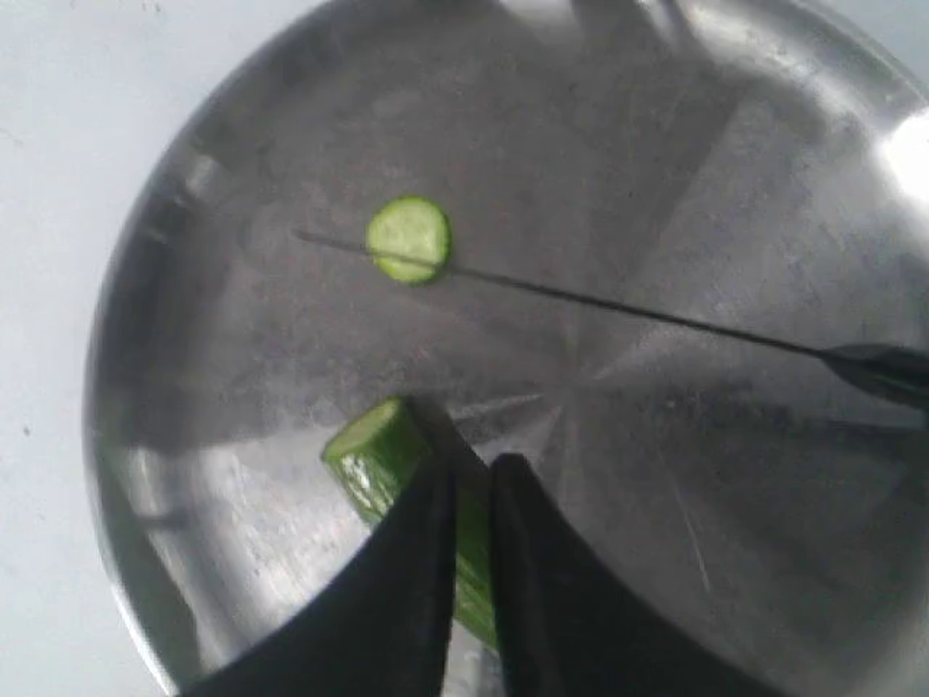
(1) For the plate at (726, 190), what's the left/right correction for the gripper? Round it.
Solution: right 7 centimetres
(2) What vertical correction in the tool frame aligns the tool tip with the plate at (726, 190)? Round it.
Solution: up 3 centimetres
